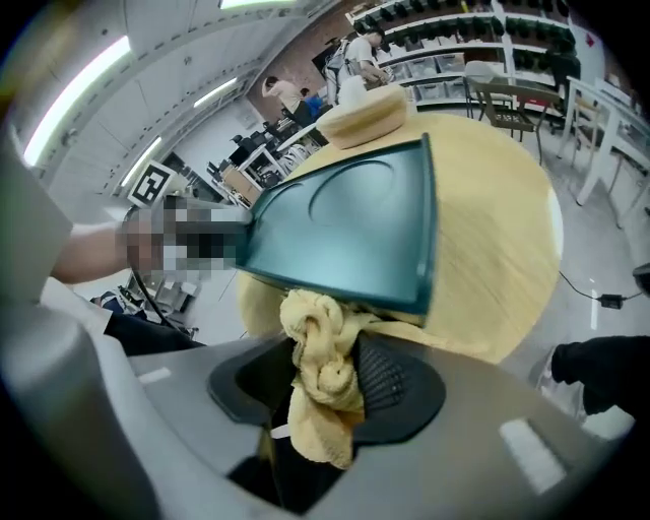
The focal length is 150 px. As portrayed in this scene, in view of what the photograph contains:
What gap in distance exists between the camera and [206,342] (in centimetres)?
157.7

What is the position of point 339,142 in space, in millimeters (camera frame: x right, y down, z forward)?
(30, -297, 349)

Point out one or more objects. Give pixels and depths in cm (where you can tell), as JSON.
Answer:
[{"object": "box", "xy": [350, 229], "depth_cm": 11.1}, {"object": "bunched yellow cloth", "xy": [323, 371]}]

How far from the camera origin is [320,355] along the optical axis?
0.083m

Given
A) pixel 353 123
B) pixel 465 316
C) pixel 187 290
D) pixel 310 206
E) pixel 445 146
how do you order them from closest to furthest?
pixel 465 316 → pixel 310 206 → pixel 445 146 → pixel 353 123 → pixel 187 290

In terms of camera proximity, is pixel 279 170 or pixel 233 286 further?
pixel 279 170

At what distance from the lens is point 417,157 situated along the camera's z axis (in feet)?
0.339

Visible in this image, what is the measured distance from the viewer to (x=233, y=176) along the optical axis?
2.000 m

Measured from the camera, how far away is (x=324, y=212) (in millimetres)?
136

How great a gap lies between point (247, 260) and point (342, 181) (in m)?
0.149

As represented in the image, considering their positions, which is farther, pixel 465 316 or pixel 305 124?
pixel 305 124

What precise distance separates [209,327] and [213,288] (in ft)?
2.300

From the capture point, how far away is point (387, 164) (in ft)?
0.394

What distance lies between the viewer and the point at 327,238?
12.0 centimetres

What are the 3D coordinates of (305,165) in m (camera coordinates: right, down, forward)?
(-0.077, -0.302, 0.464)

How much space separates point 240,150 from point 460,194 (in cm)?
299.7

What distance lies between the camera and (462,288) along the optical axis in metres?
0.105

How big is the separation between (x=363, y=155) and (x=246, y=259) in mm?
184
